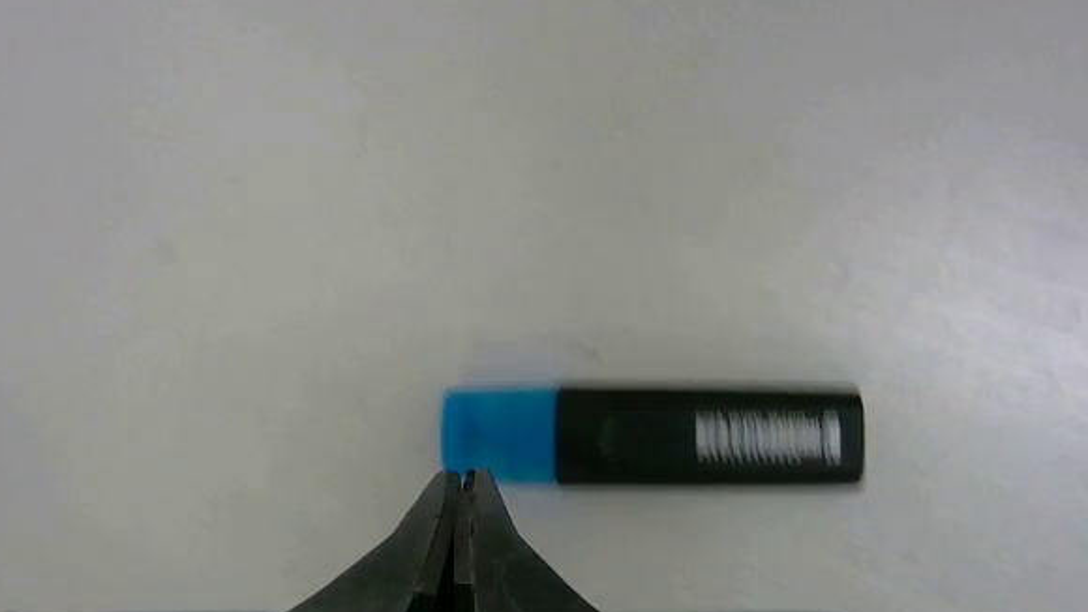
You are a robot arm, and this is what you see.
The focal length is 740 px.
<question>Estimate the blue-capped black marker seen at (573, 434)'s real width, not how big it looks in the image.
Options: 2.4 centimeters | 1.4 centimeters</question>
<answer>2.4 centimeters</answer>
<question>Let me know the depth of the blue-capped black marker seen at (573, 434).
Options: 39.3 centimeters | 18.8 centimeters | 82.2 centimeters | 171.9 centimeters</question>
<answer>18.8 centimeters</answer>
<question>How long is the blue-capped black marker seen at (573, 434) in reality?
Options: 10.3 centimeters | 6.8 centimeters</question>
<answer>10.3 centimeters</answer>
